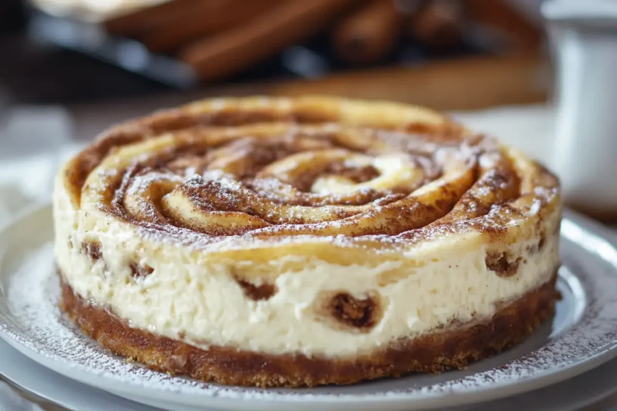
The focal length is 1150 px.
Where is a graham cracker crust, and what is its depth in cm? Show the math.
Location: (315, 368)
Opposite edges: (89, 335), (552, 313)
Size in the image = √((552 − 89)² + (335 − 313)²) = 464 px
True size ≈ 18.5 cm
Depth = focal length × true size ÷ size in the image = 1150 × 18.5 ÷ 464 = 45.9 cm
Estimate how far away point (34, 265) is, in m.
0.557
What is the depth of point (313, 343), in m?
0.449
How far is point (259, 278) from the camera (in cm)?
44.4
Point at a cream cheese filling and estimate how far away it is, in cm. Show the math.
Location: (298, 293)
Opposite edges: (65, 275), (549, 278)
Size in the image = √((549 − 65)² + (278 − 275)²) = 484 px
True size ≈ 19.1 cm
Depth = focal length × true size ÷ size in the image = 1150 × 19.1 ÷ 484 = 45.4 cm
